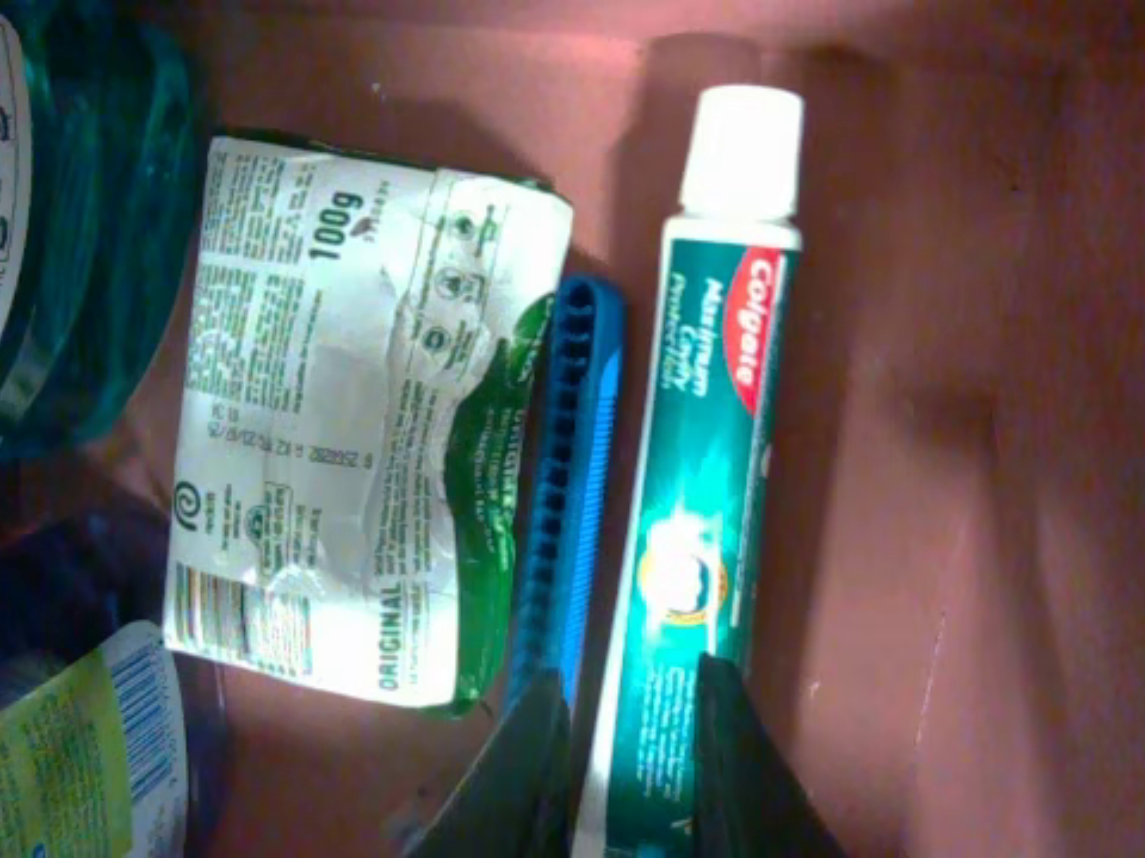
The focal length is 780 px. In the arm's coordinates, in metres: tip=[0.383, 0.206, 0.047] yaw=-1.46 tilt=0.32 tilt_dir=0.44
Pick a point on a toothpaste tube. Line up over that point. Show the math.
Toothpaste tube: at (685, 477)
Going straight down, the gripper lands at: (621, 620)
Gap right in the picture: about 0.010 m
Gap up in the picture: about 0.024 m
Picture right, in the arm's axes = (cos(yaw), sin(yaw)) = (cos(-1.46), sin(-1.46)) = (0.111, -0.994)
Picture up, in the arm's axes = (-sin(yaw), cos(yaw)) = (0.994, 0.111)
Move = gap right * picture right + gap up * picture up = 0.010 * (0.111, -0.994) + 0.024 * (0.994, 0.111) = (0.025, -0.007) m
Goal = tip + move = (0.383, 0.206) + (0.025, -0.007) = (0.408, 0.199) m
Distance to move = sqrt(0.025^2 + (-0.007)^2) = 0.026 m
Lined up to begin with (within 0.02 m)? 0.026 >= 0.02, so no
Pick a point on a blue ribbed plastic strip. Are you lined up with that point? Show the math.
Blue ribbed plastic strip: at (578, 454)
Going straight down, the gripper lands at: (621, 620)
Gap right in the picture: about -0.009 m
Gap up in the picture: about 0.025 m
Picture right, in the arm's axes = (cos(yaw), sin(yaw)) = (cos(-1.46), sin(-1.46)) = (0.111, -0.994)
Picture up, in the arm's axes = (-sin(yaw), cos(yaw)) = (0.994, 0.111)
Move = gap right * picture right + gap up * picture up = -0.009 * (0.111, -0.994) + 0.025 * (0.994, 0.111) = (0.024, 0.012) m
Goal = tip + move = (0.383, 0.206) + (0.024, 0.012) = (0.407, 0.218) m
Distance to move = sqrt(0.024^2 + 0.012^2) = 0.027 m
Lined up (within 0.02 m)? 0.027 >= 0.02, so no
